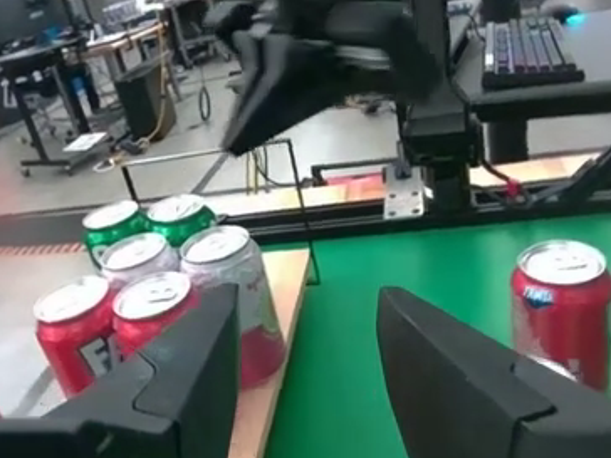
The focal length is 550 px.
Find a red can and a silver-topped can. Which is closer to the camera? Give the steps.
Red can: pixel (563, 281), depth ≈ 35.8 cm
Silver-topped can: pixel (141, 255), depth ≈ 42.9 cm
Comparison: 35.8 < 42.9
Closer to the camera: red can
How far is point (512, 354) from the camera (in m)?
0.07
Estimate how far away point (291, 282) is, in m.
0.57
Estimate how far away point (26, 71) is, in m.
4.09
